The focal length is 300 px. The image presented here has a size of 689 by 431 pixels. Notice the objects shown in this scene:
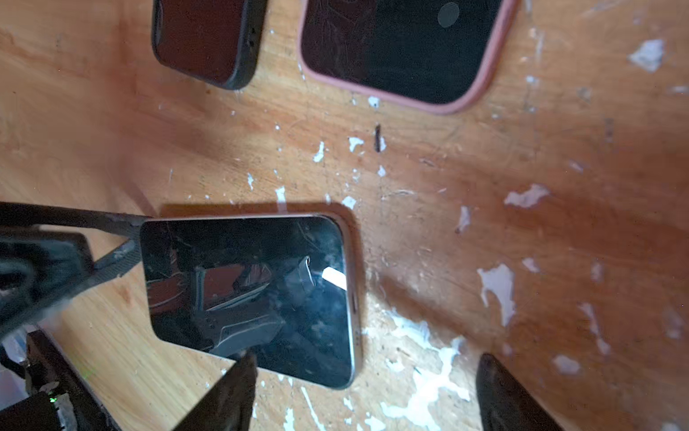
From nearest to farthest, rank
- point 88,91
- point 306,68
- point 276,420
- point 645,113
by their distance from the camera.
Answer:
point 645,113, point 306,68, point 276,420, point 88,91

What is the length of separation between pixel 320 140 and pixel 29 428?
36.1 centimetres

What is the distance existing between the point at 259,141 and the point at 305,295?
2.83 inches

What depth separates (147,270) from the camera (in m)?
0.200

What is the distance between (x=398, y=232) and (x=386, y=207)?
10 mm

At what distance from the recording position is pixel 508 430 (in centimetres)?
7.6

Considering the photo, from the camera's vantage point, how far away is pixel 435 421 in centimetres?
11.7

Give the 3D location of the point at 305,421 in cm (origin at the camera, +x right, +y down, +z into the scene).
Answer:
(-1.9, 9.5, 15.5)

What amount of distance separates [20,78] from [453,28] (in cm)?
41.4

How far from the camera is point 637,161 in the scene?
74mm

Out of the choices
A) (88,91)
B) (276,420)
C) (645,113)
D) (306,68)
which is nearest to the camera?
(645,113)

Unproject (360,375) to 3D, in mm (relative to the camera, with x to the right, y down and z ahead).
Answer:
(7, 64, 133)

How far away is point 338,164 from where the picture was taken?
0.125 meters

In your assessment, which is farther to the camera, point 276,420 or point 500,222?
point 276,420

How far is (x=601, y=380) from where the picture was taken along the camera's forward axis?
8.6cm

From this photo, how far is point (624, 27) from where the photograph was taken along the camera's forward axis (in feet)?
0.235

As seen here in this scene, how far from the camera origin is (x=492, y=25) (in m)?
0.079

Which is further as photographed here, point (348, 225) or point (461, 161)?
point (348, 225)

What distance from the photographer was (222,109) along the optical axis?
0.159 metres

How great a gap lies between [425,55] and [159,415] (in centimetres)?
28.1

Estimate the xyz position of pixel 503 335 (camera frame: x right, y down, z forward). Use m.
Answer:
(0.054, 0.037, 0.099)

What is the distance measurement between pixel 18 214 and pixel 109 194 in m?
0.058

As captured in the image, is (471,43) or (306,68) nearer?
(471,43)
